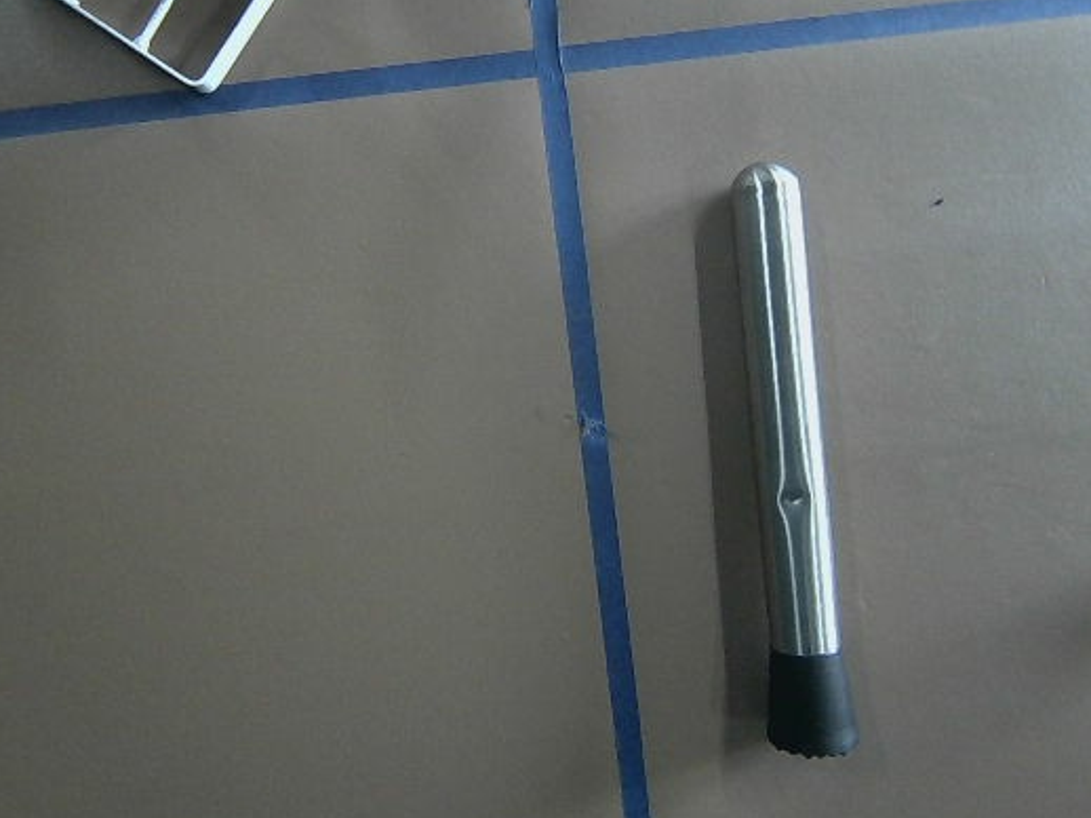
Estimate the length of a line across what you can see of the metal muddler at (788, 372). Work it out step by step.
Physical size ≈ 20.8 cm
Opposite edges: (775, 166), (813, 755)
Size in pixels = √((813 − 775)² + (755 − 166)²) = 590 px
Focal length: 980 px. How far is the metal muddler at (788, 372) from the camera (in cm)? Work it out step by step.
Depth = focal length × physical size ÷ size in pixels = 980 × 20.8 ÷ 590 = 34.5 cm
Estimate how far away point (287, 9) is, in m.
0.35
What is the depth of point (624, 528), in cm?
36.0
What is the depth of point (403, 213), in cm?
35.3
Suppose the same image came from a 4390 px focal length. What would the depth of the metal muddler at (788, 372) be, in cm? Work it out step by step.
Depth = focal length × physical size ÷ size in pixels = 4390 × 20.8 ÷ 590 = 154.8 cm
